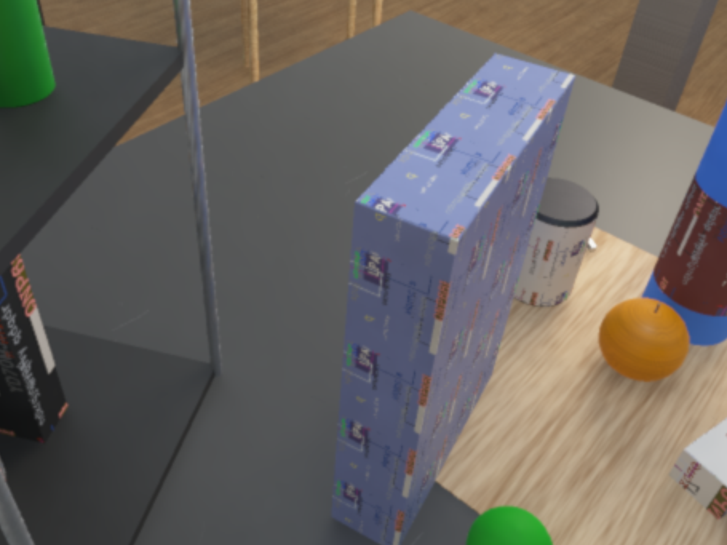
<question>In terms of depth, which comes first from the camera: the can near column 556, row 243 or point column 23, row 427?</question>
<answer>Point column 23, row 427.</answer>
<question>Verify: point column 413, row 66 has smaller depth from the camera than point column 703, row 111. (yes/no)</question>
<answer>Yes.</answer>
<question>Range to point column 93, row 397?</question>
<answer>About 61.7 cm.</answer>
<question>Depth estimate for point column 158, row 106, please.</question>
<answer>About 244.2 cm.</answer>
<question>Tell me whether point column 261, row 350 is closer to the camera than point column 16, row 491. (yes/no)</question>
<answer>No.</answer>
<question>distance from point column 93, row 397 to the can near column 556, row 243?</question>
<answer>About 43.0 cm.</answer>
